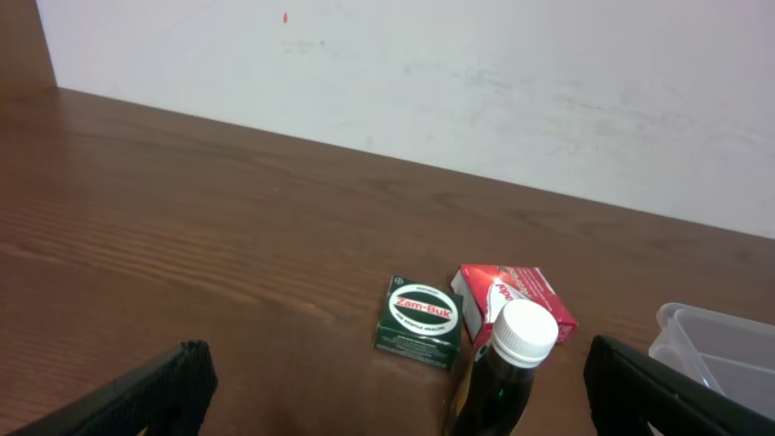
Where's the bottle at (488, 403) relative to the claw, left or right?
=> right
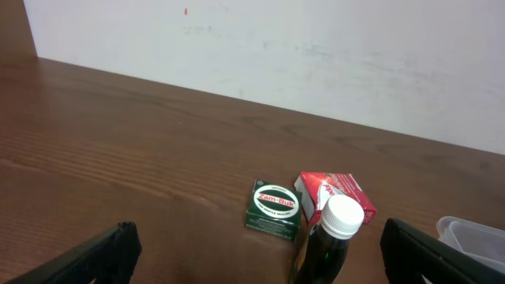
Where's the red box at (318, 184) relative to the claw, left or right?
=> right
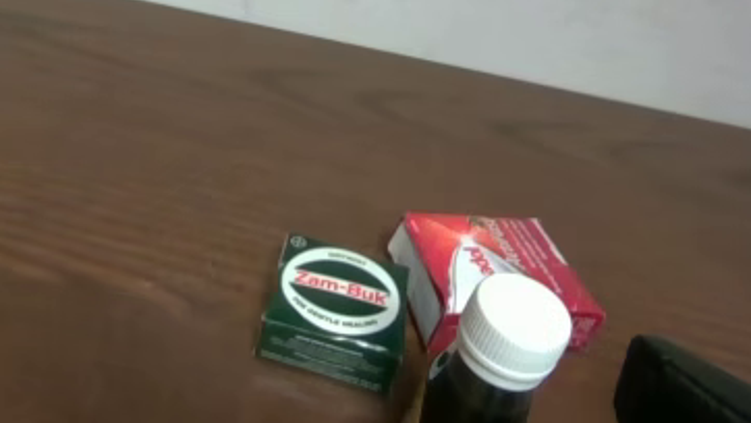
Where's the green Zam-Buk box at (330, 322) relative to the claw, left or right?
=> right
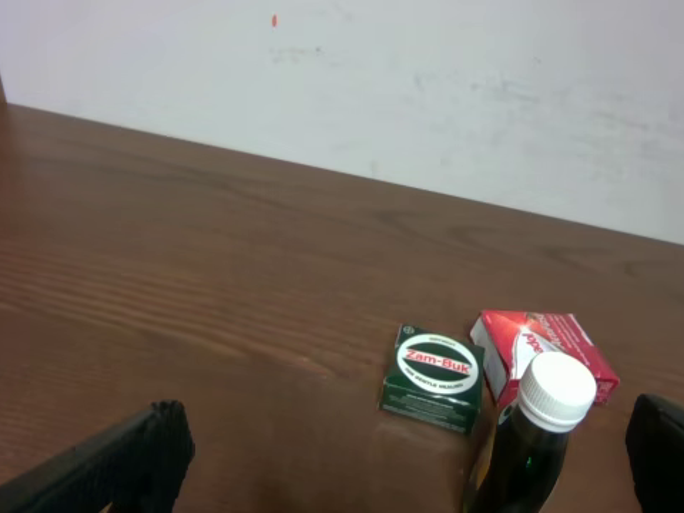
Where's the bottle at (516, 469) relative to the claw, left or right?
=> right
